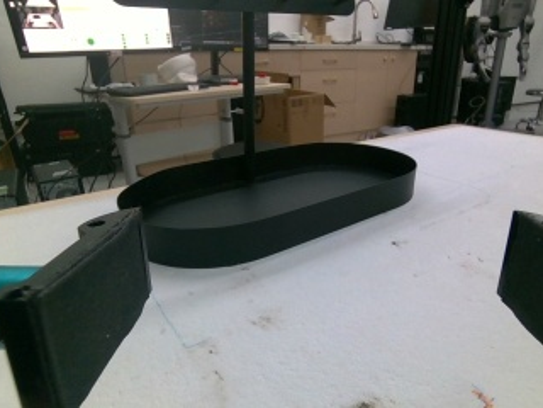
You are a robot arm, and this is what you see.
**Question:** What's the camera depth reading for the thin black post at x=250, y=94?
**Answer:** 369 mm

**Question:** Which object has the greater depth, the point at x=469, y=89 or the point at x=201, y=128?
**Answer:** the point at x=469, y=89

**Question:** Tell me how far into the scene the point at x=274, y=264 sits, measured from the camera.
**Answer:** 256 mm

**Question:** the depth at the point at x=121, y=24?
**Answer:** 1531 mm

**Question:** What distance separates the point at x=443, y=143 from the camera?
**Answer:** 566 mm

